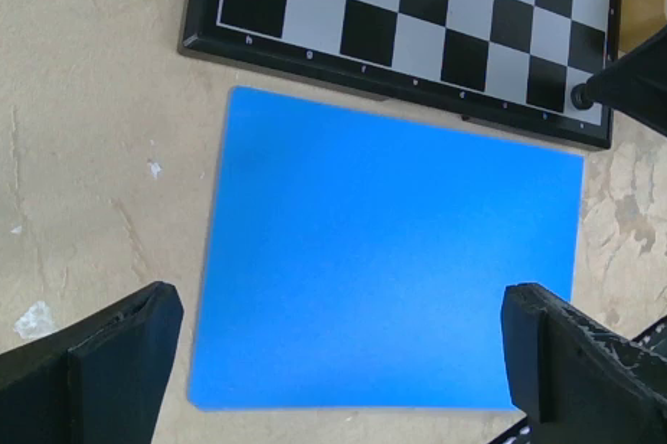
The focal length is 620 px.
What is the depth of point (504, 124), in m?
0.373
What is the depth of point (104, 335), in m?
0.106
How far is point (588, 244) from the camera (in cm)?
42.3
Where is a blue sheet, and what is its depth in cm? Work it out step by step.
Pixel: (396, 231)
Edge pixels: (370, 406), (409, 122)
Apparent size = √((409 - 370)² + (406 - 122)²) = 287 px
True size ≈ 15.9 cm
Depth = focal length · true size / apparent size = 620 · 15.9 / 287 = 34.3 cm
